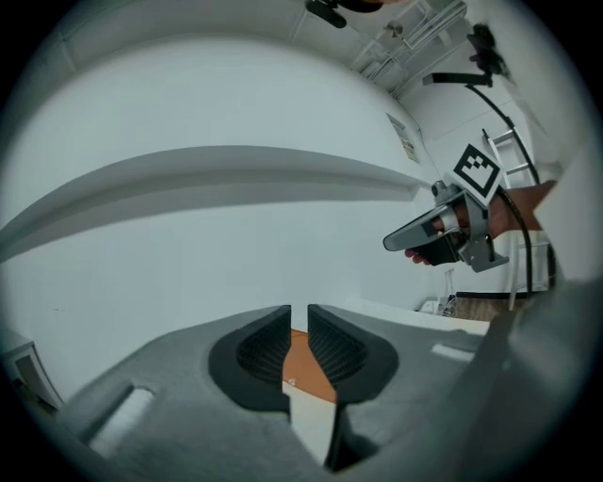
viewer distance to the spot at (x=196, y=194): 46.0cm
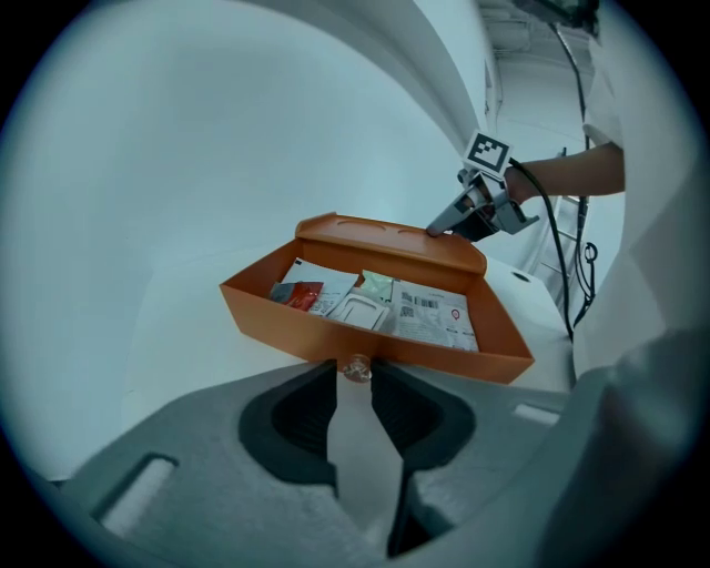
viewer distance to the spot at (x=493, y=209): 20.9cm
